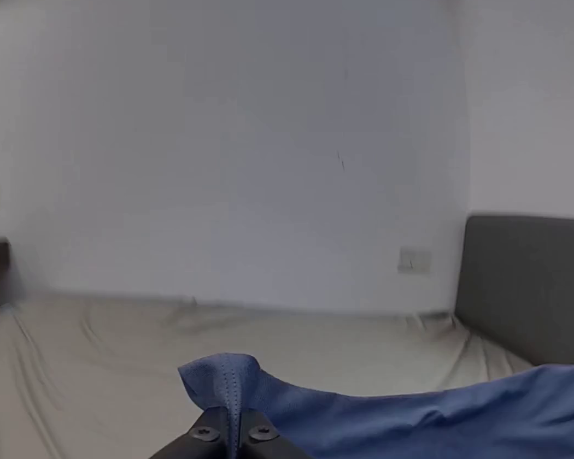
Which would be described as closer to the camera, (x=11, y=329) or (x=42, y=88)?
(x=11, y=329)

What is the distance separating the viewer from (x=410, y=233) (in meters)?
1.375

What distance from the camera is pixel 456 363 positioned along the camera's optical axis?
864 mm

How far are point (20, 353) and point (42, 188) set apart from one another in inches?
36.25

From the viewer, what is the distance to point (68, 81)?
1163mm

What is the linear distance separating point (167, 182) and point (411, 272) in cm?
116.0

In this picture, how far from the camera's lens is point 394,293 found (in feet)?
4.534

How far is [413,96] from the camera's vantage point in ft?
4.427

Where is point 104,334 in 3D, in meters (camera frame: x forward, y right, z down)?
(0.841, -0.585, 0.328)

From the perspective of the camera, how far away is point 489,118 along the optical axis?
4.044 ft

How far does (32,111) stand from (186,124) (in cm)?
84.7

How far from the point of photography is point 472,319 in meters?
1.207

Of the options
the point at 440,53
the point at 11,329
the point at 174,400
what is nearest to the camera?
the point at 174,400

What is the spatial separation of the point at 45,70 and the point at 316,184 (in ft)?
4.837

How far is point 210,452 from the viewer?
2.71 inches

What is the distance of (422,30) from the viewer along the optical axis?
134.2 cm

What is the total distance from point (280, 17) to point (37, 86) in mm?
1242

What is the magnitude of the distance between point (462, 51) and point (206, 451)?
6.326 feet

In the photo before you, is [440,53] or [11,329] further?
[440,53]

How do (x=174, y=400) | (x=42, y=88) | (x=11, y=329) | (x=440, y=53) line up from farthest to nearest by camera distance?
(x=440, y=53)
(x=42, y=88)
(x=11, y=329)
(x=174, y=400)

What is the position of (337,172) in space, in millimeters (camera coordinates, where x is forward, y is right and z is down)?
(1328, 219, -247)

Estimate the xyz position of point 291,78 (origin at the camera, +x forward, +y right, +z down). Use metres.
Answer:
(1.287, 0.038, -0.664)

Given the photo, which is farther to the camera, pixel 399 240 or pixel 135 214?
pixel 399 240
